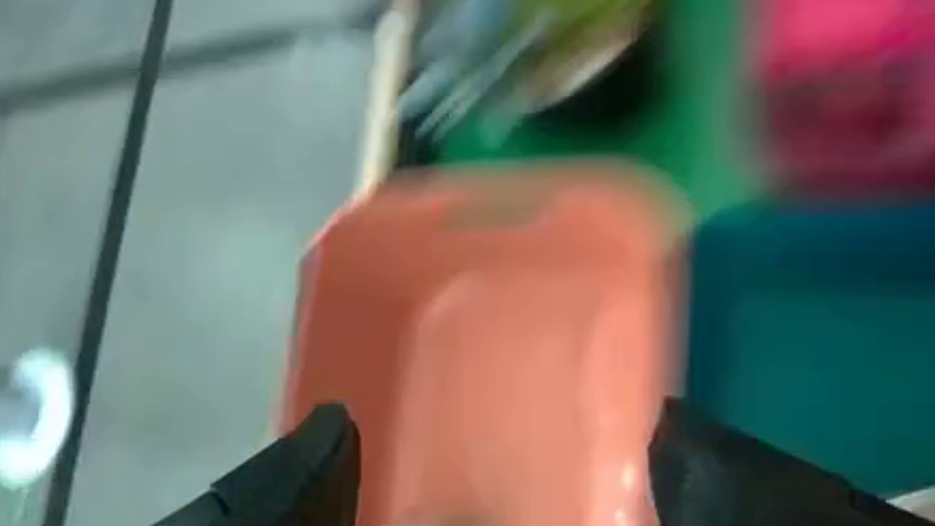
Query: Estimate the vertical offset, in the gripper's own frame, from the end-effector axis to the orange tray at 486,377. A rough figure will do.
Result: 8 centimetres down
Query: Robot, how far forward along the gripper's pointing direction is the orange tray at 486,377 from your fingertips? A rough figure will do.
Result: 19 centimetres
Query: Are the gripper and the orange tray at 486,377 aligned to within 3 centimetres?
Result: no
